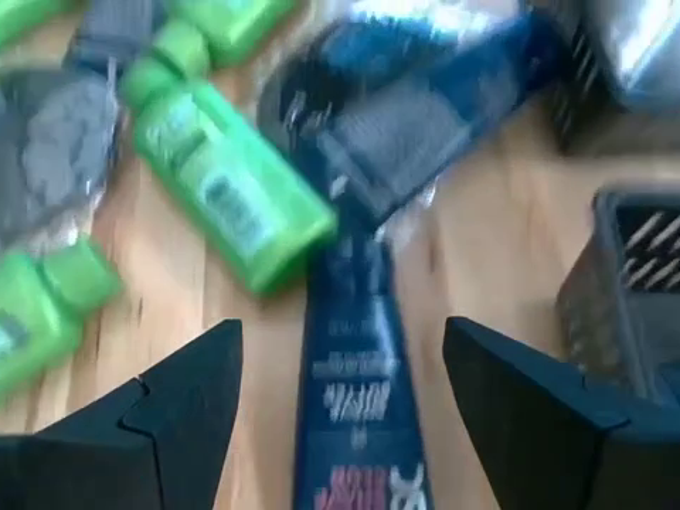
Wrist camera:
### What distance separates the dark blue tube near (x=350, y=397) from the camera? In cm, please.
Roughly 13.3 cm.

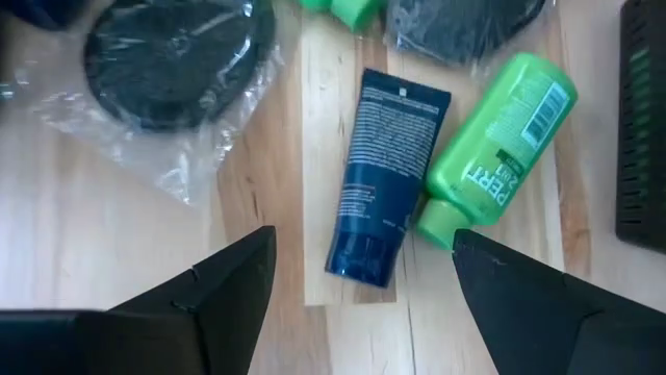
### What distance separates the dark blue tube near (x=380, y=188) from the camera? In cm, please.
Roughly 14.1 cm.

